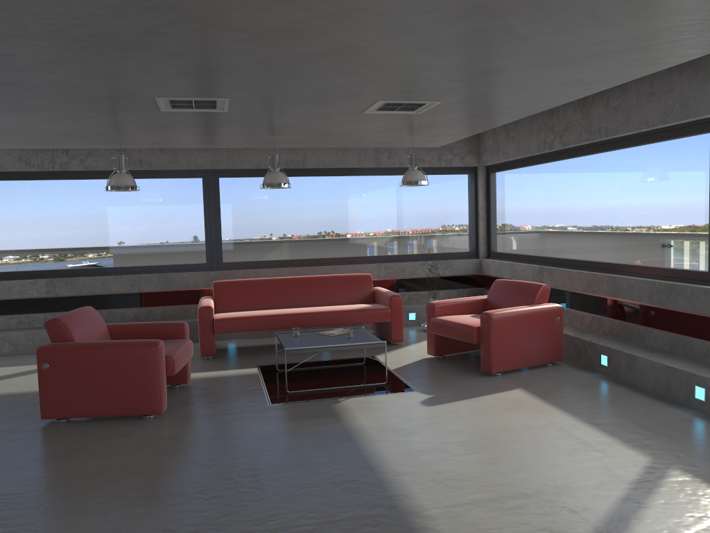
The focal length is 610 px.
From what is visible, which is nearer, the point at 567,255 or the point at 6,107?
the point at 6,107

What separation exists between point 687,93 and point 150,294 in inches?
280

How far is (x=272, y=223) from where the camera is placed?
9.35 metres

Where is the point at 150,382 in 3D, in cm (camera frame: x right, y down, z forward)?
(-174, 99, 523)

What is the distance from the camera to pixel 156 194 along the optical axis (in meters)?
8.95

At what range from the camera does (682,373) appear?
5.22 meters

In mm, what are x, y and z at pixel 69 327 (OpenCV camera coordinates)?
(-2504, 532, 5397)

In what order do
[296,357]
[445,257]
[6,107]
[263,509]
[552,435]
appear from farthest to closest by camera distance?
1. [445,257]
2. [296,357]
3. [6,107]
4. [552,435]
5. [263,509]

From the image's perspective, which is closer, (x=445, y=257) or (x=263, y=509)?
(x=263, y=509)

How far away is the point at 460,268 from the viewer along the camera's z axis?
32.6 ft

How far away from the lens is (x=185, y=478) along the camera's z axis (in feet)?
13.2

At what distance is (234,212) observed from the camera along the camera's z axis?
9.22 metres

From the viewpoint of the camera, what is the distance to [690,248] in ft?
19.1

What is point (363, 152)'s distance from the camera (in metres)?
9.45

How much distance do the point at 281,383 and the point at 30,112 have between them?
3.39 metres

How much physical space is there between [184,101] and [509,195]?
5688 mm

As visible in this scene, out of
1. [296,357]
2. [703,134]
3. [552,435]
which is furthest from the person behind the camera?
[296,357]

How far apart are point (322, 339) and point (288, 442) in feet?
6.26

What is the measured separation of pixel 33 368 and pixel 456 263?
6181mm

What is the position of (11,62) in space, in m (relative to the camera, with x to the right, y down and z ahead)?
(-2.04, -1.21, 3.65)

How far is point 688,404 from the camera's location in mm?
5179

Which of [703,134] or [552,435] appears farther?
[703,134]

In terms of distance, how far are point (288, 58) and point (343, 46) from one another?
1.33 ft
